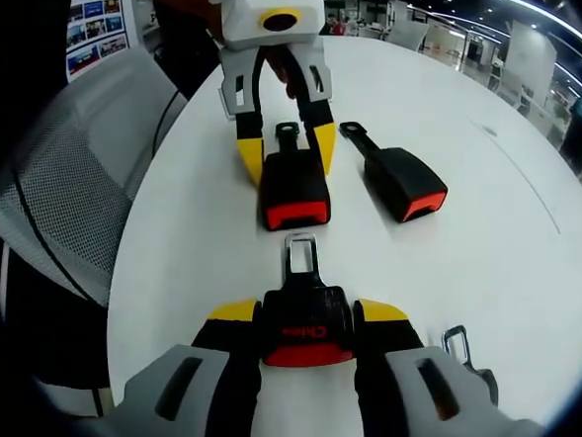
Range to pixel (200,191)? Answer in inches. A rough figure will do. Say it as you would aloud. Seven inches.
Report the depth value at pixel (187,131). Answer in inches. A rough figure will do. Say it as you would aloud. Ten inches.
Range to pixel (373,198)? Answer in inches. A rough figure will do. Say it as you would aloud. Six inches.
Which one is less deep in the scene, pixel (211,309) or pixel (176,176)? Pixel (211,309).
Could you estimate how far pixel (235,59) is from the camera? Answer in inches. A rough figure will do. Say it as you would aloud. Five inches.
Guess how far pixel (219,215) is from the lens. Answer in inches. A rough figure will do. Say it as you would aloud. Six inches.
